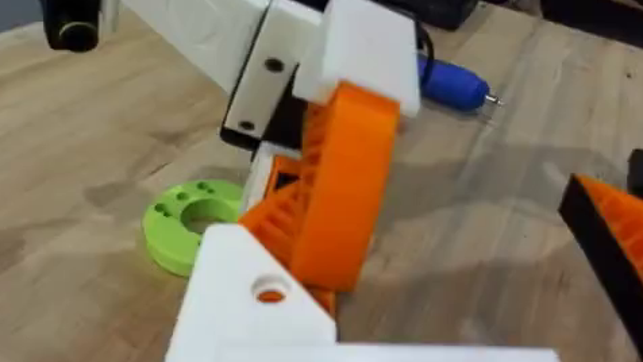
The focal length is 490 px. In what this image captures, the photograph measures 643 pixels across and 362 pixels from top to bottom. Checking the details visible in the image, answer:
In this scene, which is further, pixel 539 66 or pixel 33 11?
pixel 33 11

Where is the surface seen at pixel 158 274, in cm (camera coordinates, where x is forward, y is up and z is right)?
(34.6, -6.5, -11.3)

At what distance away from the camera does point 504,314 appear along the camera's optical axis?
0.36 m

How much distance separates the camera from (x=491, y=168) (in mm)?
498

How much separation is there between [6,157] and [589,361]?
0.48 m

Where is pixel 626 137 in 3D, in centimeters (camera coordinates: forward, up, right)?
(58.5, 5.3, 36.8)

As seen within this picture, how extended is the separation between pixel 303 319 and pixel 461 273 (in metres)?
0.27

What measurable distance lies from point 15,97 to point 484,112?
19.98 inches

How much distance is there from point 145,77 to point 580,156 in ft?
1.61

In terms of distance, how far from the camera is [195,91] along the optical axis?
54.2cm

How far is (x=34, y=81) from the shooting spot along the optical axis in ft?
1.69

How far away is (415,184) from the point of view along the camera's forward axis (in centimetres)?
46.3

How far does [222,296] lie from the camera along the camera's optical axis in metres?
0.15

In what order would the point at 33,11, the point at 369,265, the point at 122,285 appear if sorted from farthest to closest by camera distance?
the point at 33,11 → the point at 369,265 → the point at 122,285

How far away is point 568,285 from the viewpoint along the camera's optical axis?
15.26 inches

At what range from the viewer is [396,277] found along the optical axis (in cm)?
37.2

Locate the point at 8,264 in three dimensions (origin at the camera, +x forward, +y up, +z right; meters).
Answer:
(0.338, -0.056, -0.211)

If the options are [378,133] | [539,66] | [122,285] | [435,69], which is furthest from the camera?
[539,66]

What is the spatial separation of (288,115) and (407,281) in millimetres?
196

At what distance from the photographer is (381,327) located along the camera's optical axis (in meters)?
0.34

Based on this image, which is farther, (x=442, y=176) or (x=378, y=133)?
(x=442, y=176)

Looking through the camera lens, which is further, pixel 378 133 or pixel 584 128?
pixel 584 128
